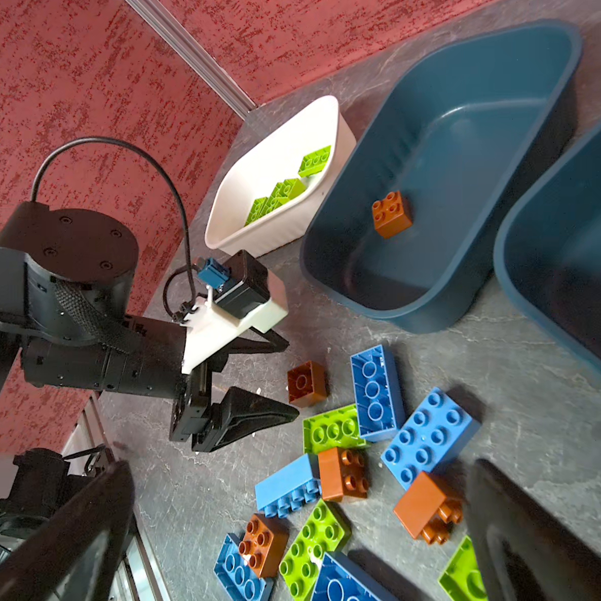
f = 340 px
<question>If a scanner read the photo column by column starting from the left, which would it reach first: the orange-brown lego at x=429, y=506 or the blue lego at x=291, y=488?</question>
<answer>the blue lego</answer>
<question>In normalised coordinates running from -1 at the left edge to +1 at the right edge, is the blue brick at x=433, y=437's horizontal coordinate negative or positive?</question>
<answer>positive</answer>
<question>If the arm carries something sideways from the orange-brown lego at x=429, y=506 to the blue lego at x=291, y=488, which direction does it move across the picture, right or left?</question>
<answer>left</answer>
